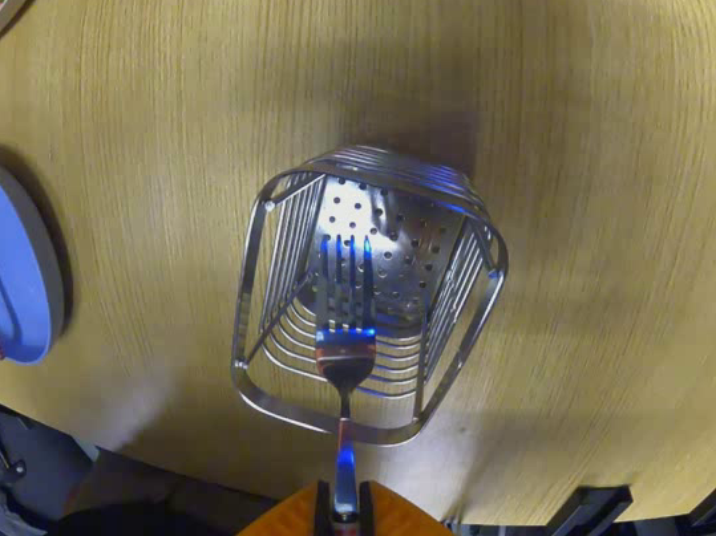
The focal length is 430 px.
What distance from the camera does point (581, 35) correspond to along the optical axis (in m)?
0.160

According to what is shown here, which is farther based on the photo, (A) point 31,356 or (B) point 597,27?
(A) point 31,356

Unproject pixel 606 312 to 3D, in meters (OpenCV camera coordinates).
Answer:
(0.140, 0.025, 0.216)

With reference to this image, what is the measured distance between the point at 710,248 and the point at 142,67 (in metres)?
0.345

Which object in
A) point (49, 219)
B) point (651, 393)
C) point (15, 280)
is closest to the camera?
point (651, 393)

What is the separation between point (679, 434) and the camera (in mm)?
236

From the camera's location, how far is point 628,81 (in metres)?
0.164

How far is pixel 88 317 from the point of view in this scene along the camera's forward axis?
303 millimetres

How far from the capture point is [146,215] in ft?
0.826

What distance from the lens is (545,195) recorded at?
20.0 centimetres

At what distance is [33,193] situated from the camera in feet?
0.868

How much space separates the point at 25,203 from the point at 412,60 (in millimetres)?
283

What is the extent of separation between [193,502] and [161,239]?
29.0cm

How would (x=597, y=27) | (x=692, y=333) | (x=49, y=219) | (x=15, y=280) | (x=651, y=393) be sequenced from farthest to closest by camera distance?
1. (x=15, y=280)
2. (x=49, y=219)
3. (x=651, y=393)
4. (x=692, y=333)
5. (x=597, y=27)

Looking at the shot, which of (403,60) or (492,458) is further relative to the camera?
(492,458)

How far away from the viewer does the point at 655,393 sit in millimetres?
228

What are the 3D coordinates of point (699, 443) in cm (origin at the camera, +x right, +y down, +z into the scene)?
(27.3, 14.8, 23.6)

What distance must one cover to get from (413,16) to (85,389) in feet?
1.423

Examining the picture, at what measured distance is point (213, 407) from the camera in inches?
12.26

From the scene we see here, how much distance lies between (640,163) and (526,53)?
0.272 feet

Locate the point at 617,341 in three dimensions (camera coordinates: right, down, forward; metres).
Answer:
(0.153, 0.046, 0.221)

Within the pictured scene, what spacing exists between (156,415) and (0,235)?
0.234 m

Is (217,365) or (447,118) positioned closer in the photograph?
(447,118)
